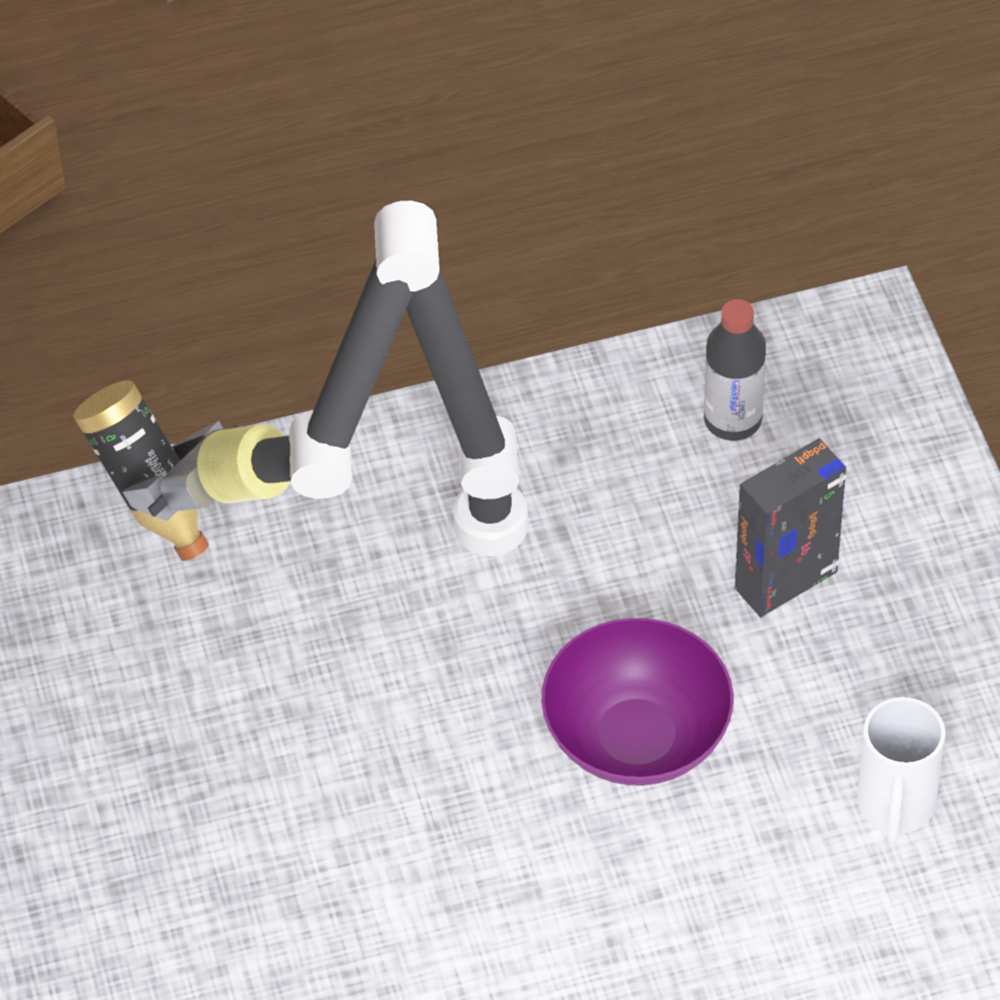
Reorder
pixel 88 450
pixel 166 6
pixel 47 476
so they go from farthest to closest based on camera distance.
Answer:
pixel 166 6
pixel 88 450
pixel 47 476

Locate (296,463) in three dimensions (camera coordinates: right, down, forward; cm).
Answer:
(-17.6, -3.2, 353.0)

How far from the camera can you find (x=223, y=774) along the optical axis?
3.670 m

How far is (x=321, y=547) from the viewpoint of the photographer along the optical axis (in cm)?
381.3

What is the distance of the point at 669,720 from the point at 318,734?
318 mm

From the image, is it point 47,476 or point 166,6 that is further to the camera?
point 166,6

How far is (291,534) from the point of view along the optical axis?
382.3cm

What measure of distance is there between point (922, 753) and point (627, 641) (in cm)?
28.8

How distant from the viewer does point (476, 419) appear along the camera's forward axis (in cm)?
365.1

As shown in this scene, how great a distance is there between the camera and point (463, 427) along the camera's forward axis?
3661 millimetres

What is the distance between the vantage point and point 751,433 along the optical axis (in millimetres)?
3876

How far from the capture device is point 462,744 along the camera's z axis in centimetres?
368.3

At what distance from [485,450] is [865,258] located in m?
1.494

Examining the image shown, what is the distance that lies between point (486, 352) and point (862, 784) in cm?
151.3

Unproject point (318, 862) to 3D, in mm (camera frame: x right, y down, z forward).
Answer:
(-161, 322, 3614)

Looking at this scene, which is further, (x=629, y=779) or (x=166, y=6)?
(x=166, y=6)

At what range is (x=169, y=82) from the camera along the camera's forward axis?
207.74 inches
